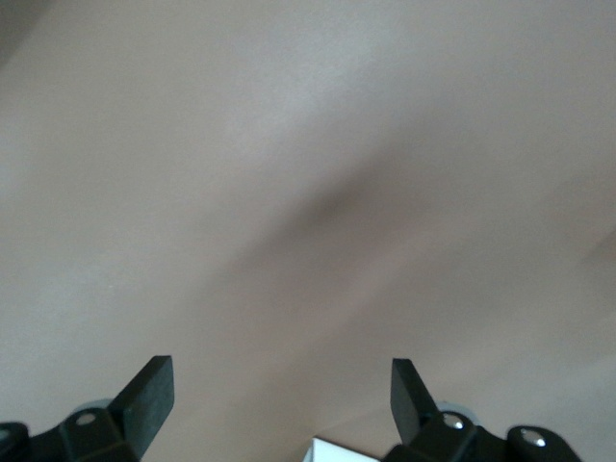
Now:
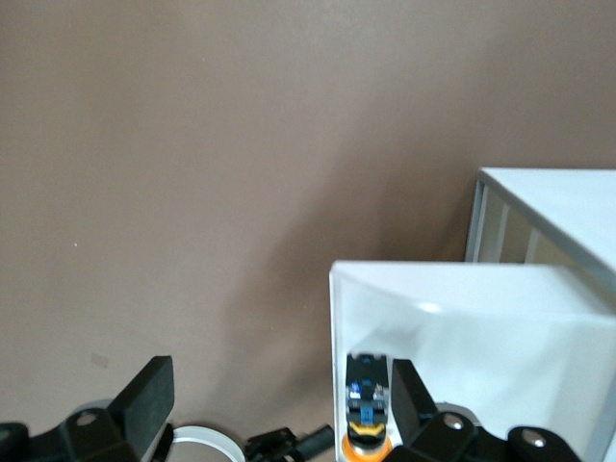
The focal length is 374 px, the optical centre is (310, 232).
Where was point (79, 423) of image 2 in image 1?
on the gripper
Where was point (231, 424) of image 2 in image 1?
out of view
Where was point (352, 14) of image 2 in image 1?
[251, 308]
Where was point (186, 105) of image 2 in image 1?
[85, 312]
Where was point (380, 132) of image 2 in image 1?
[248, 390]
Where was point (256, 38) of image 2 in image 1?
[167, 292]
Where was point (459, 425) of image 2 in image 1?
on the gripper
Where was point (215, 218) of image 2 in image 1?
[80, 401]
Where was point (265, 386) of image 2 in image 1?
out of view
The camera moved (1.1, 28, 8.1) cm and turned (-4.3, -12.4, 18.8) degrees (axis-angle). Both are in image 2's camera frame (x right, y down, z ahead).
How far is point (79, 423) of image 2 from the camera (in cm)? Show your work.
Same point in image 1: it moves with the camera, so can't triangulate
Depth ≈ 10.3 cm
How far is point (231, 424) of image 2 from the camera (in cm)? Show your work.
Same point in image 1: out of view, so can't triangulate
Depth ≈ 64.0 cm
